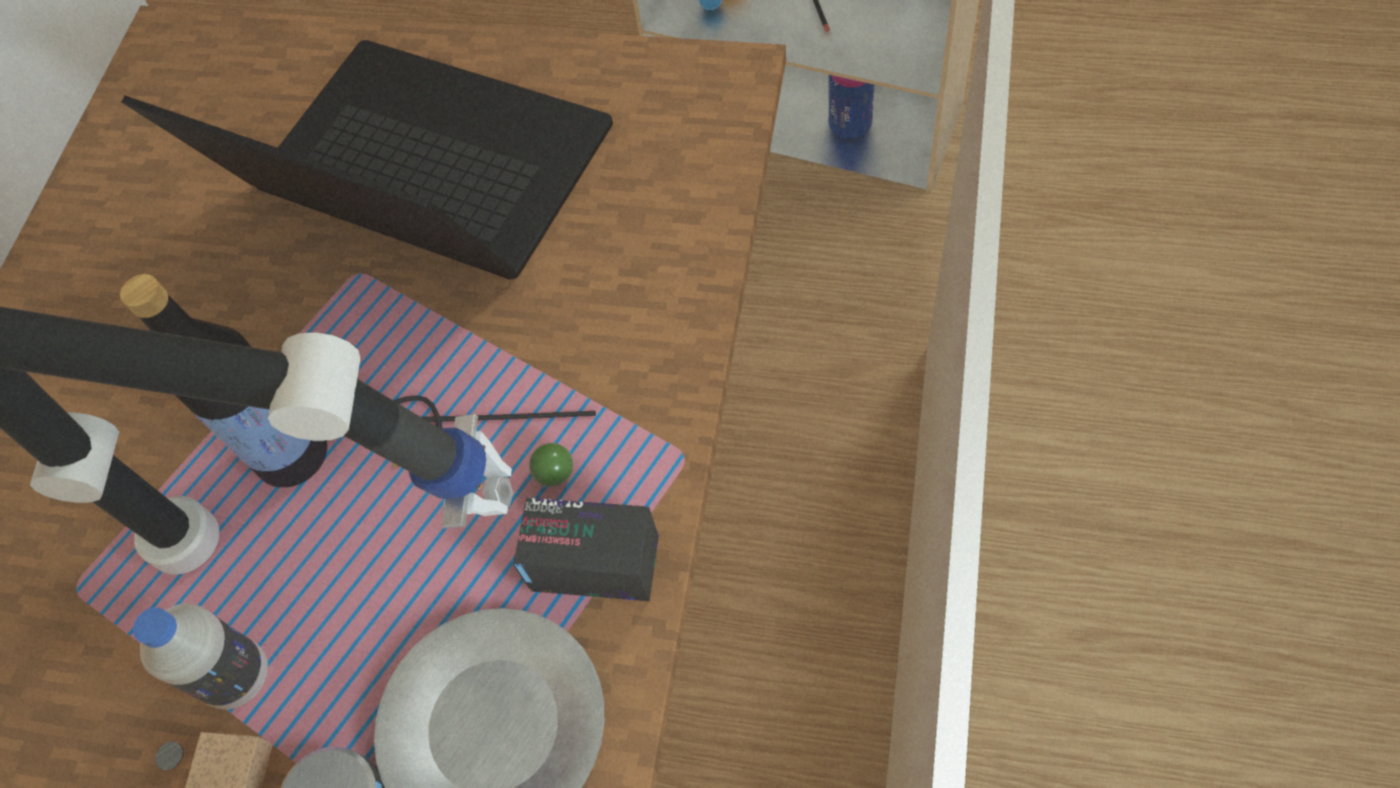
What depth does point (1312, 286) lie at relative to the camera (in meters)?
1.95

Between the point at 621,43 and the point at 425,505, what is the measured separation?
0.62m

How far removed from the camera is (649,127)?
1.34m

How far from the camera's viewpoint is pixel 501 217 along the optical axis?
1285mm

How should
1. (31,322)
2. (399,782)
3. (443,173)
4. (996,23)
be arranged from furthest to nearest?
(443,173), (996,23), (399,782), (31,322)

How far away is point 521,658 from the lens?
3.459 ft

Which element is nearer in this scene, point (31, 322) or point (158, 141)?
point (31, 322)

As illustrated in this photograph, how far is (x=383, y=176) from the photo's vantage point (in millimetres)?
1328

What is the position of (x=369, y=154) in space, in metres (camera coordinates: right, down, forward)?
(-0.381, -0.276, 1.346)

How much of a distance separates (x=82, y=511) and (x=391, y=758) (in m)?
0.43

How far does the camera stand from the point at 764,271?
2063mm

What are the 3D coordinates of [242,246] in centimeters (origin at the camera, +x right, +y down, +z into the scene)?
(-51.5, -16.6, 131.5)

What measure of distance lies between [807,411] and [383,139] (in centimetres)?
85.3

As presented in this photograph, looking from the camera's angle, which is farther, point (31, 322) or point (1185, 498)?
point (1185, 498)

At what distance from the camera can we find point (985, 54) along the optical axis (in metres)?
1.12

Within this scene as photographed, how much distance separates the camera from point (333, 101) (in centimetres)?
139.1

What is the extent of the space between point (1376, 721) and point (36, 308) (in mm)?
1793
